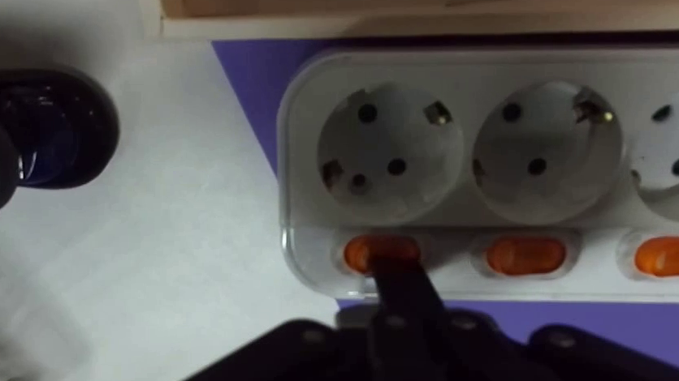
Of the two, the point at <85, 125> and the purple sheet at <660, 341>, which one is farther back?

Looks like the purple sheet at <660, 341>.

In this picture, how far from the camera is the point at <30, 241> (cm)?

Around 21.4 centimeters.

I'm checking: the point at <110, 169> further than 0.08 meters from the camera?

Yes.

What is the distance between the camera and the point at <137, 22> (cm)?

Roughly 19.2 centimeters.

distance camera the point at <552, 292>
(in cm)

About 18.3 centimeters from the camera.

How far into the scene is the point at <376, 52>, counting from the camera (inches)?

Estimated at 6.3 inches.

